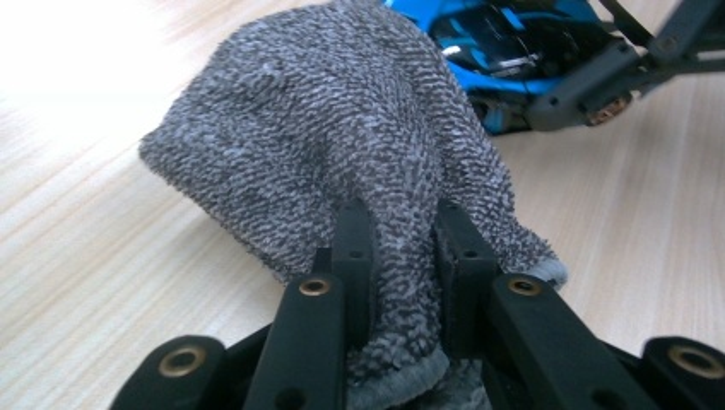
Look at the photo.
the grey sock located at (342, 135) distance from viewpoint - 9.9 cm.
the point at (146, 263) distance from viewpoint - 15.2 cm.
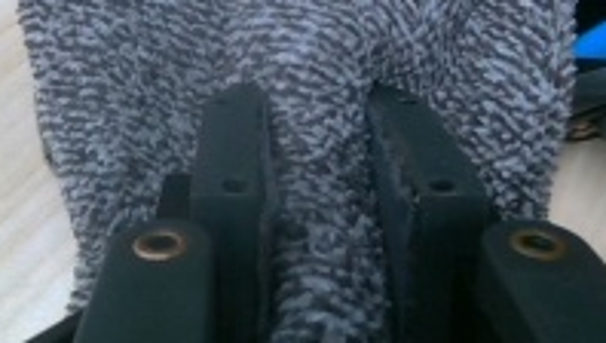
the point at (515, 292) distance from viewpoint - 6.6 cm.
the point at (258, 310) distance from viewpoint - 7.7 cm.
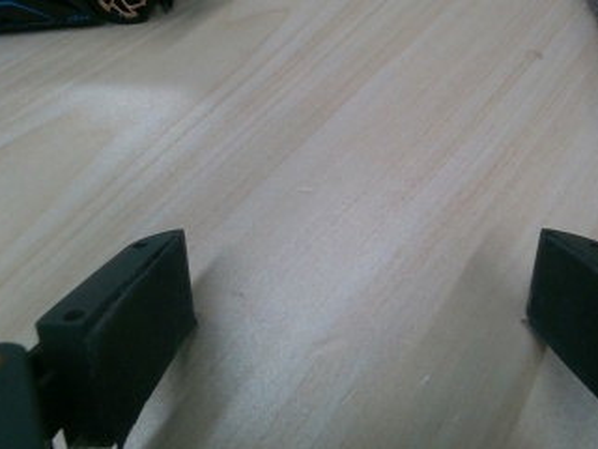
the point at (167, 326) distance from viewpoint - 8.0 cm.
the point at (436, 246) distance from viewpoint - 10.9 cm.
